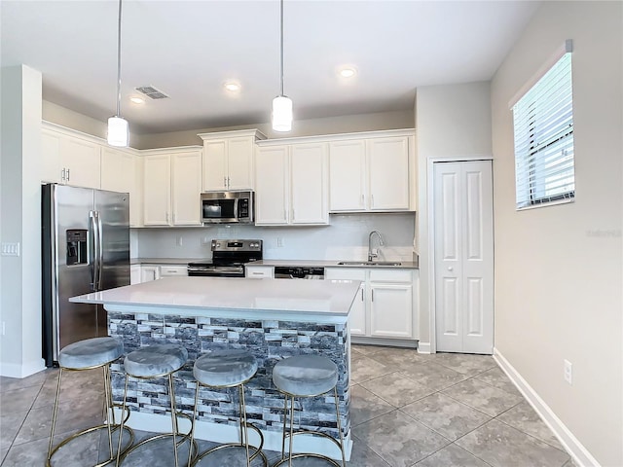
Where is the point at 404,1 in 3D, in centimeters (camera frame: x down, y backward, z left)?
(-154, -223, -62)

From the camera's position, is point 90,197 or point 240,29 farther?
point 90,197

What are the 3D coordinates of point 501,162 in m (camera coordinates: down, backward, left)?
(-0.65, -3.10, -1.75)

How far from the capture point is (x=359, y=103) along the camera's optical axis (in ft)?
13.1

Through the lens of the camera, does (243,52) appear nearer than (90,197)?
Yes

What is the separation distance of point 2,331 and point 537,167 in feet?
15.4

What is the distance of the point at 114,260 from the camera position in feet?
12.3

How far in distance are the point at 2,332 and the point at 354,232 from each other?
3.74 meters

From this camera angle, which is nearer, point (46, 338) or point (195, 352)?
point (195, 352)

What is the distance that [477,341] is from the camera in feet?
11.3

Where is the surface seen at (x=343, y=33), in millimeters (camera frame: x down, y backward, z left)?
(-1533, -2580, -242)

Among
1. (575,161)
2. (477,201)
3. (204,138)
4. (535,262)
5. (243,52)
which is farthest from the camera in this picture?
(204,138)

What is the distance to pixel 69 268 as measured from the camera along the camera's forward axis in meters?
3.23

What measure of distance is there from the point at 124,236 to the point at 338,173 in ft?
8.58

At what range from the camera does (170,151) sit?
4629 millimetres

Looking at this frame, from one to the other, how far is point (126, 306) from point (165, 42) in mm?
2057

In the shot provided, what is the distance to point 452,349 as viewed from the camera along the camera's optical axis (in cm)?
351

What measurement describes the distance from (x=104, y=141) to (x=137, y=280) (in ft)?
5.83

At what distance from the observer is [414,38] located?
8.71 feet

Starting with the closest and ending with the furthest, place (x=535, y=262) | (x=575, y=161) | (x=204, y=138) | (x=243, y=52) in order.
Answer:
1. (x=575, y=161)
2. (x=535, y=262)
3. (x=243, y=52)
4. (x=204, y=138)

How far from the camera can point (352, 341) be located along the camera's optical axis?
3.86 metres

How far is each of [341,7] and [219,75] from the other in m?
1.45

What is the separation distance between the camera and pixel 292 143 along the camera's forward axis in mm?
4180
